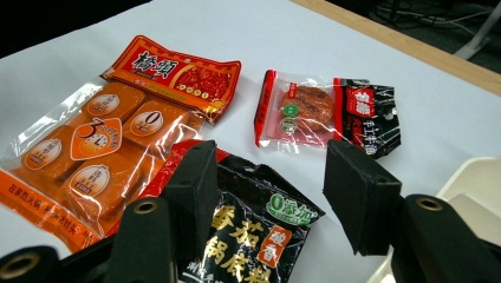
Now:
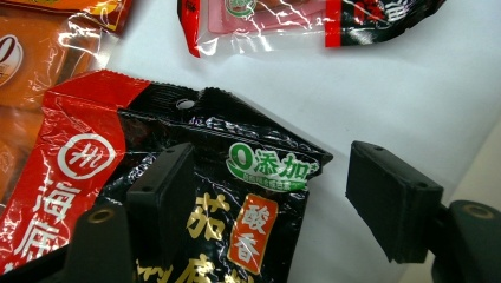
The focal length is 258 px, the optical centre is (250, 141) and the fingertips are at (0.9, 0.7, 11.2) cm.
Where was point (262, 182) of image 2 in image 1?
[285, 218]
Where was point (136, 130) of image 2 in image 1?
[221, 176]
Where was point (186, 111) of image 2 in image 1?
[249, 173]
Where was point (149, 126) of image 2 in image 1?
[228, 176]
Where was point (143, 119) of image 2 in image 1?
[227, 170]
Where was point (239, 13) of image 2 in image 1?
[285, 130]
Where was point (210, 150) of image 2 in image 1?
[259, 196]
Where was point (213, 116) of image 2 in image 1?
[265, 178]
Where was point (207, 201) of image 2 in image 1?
[249, 224]
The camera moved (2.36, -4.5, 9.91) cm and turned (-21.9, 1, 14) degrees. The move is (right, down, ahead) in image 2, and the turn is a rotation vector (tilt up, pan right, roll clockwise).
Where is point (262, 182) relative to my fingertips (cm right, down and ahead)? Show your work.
Same point in image 1: (285, 218)
Lens distortion: small
With the camera's turn undone = (285, 218) rotated by (21.9, -1, -14) degrees = (284, 108)
Shift in y = 108 − 182 = -74 px
Pixels from centre = 108 − 141 = -33 px
Depth = (focal length × move down − pixels from centre × move ahead) / shift = (258 × (-4.5) − (-33) × 9.91) / (-74) = (-1161 − (-327.03)) / (-74) = -833.97 / (-74) = 11.3 cm
Right of the camera = (x − centre x) × depth / focal length = (262 − 250) × 11.3 / 258 = 0.5 cm
Down from the camera = (y − centre y) × depth / focal length = (182 − 141) × 11.3 / 258 = 1.8 cm
From the fingertips = (right, down, depth) − fingertips = (0.5, 1.8, 11.3) − (0.9, 0.7, 11.2) = (-0.4, 1.1, 0.1) cm
Between the fingers? maybe
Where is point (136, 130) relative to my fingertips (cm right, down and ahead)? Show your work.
Same point in image 1: (221, 176)
Lens distortion: small
With the camera's turn undone = (221, 176) rotated by (21.9, -1, -14) degrees = (213, 84)
Shift in x = 213 − 136 = 77 px
Pixels from centre = 213 − 250 = -37 px
Depth = (focal length × move right − pixels from centre × move ahead) / shift = (258 × 2.36 − (-37) × 9.91) / 77 = (608.88 − (-366.67)) / 77 = 975.55 / 77 = 12.7 cm
Right of the camera = (x − centre x) × depth / focal length = (136 − 250) × 12.7 / 258 = -5.6 cm
Down from the camera = (y − centre y) × depth / focal length = (130 − 141) × 12.7 / 258 = -0.5 cm
From the fingertips = (right, down, depth) − fingertips = (-5.6, -0.5, 12.7) − (0.9, 0.7, 11.2) = (-6.5, -1.2, 1.5) cm
Between the fingers? no
